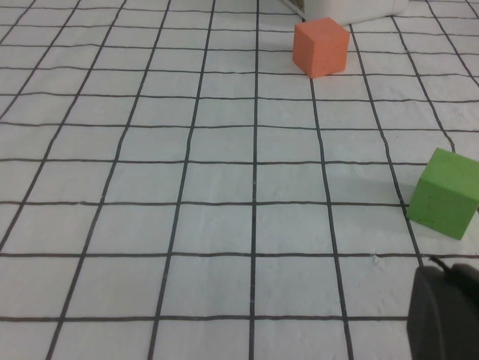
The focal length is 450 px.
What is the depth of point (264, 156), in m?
0.330
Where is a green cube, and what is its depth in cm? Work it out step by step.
Location: (449, 192)
Edges: (433, 229), (463, 156)
Apparent size = sqrt((463 - 433)^2 + (229 - 156)^2) = 79 px
Real size: about 4.8 cm
Distance from the camera = focal length * real size / apparent size = 450 * 4.8 / 79 = 27.3 cm
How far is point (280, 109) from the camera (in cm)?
37.2
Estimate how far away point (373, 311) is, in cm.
24.4
